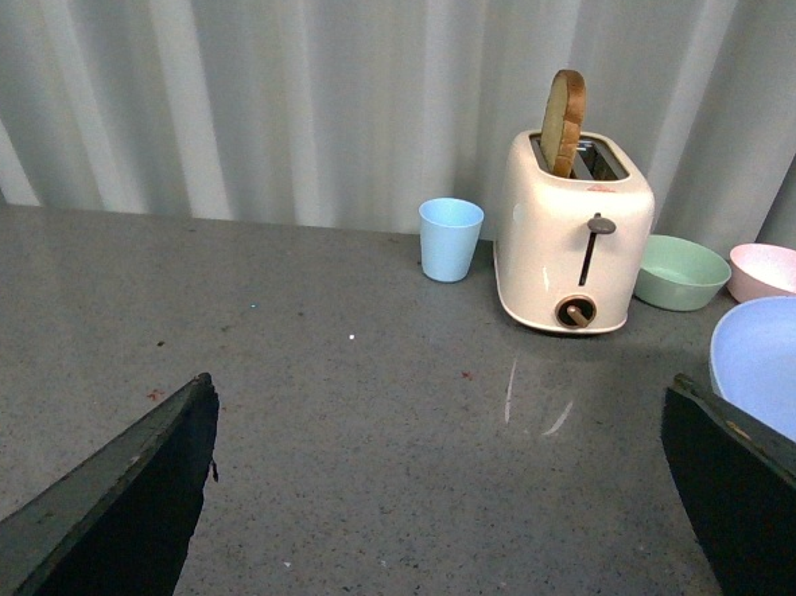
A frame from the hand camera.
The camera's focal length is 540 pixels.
Estimate how far the light blue plate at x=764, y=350 sits to the left or right of the gripper tips. Use cm. Use signs: + is right.
29.0

Would the hand remain short of the light blue plate following a 10 cm forward move along its axis? True or false?
true

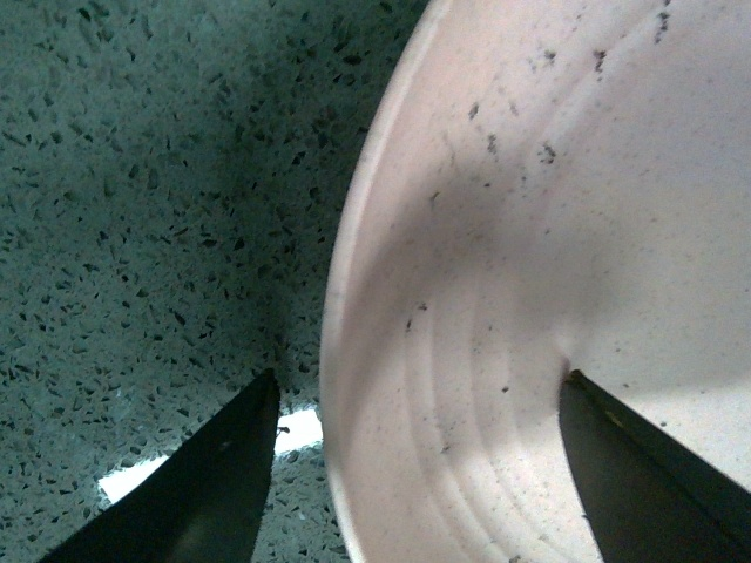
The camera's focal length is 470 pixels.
Estimate how far the cream plate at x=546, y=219 sits to the left or right of the gripper tips. Use cm. Count right as positive.
2.6

Would the hand remain short of the cream plate following a 2.6 cm forward move along its axis? True or false?
false

